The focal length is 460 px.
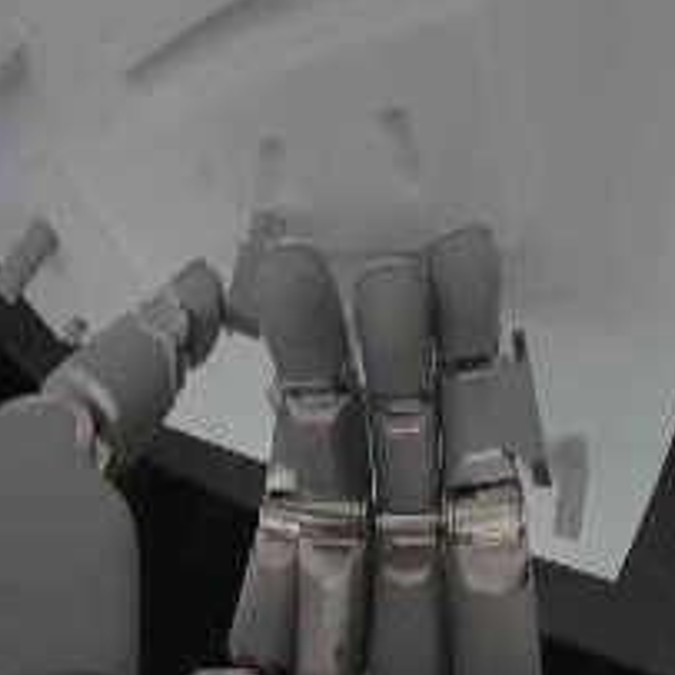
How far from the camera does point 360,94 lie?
10.3cm

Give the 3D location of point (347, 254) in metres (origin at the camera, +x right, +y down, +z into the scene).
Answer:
(0.003, -0.020, 0.139)

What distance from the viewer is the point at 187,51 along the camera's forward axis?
0.120 meters

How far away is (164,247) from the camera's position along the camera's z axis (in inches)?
7.27

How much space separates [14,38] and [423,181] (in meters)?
0.149

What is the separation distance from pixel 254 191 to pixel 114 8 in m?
0.061

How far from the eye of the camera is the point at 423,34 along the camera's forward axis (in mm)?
89

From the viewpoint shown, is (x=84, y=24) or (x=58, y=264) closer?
(x=84, y=24)

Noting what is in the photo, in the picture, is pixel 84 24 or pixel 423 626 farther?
pixel 84 24

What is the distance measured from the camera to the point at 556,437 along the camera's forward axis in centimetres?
15.9

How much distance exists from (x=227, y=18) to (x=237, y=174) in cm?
3.9

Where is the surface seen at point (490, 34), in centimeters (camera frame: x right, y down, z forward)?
(3.2, -4.8, 8.4)

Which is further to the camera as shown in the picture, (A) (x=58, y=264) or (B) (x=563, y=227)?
(A) (x=58, y=264)

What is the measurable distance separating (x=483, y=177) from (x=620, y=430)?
89 mm

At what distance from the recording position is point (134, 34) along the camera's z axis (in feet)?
0.368

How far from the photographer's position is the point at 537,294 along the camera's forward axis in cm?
12.8

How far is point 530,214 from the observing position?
11.3 centimetres

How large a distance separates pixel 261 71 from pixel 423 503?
9.1 centimetres

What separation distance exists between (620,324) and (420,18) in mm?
83

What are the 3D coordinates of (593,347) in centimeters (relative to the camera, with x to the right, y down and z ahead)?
(7.7, 0.0, 12.8)

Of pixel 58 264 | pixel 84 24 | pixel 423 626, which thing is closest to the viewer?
pixel 423 626

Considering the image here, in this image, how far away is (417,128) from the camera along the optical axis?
0.103 meters

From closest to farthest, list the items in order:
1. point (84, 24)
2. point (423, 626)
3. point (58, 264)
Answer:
point (423, 626) → point (84, 24) → point (58, 264)
